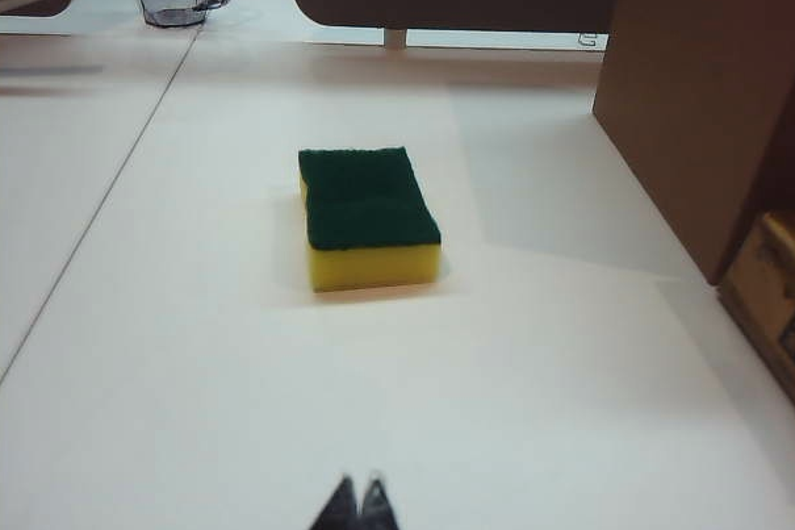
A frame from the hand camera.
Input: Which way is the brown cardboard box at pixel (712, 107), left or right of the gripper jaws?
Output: Right.
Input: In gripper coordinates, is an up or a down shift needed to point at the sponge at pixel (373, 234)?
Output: Down.
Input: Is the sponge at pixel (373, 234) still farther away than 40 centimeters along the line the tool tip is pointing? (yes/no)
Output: No.
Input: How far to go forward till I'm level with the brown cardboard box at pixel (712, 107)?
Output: Roughly 272 millimeters.
